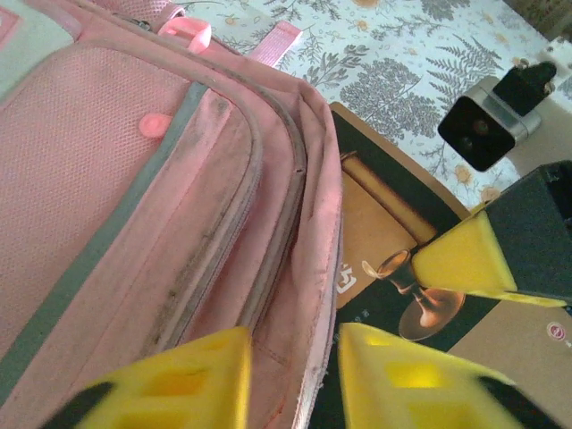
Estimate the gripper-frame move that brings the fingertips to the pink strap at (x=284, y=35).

0.3 in to the left; 3.3 in up; 13.3 in forward

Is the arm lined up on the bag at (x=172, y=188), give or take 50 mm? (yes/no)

no

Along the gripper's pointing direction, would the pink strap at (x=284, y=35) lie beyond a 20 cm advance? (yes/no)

yes

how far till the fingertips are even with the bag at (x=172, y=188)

about 3.7 in

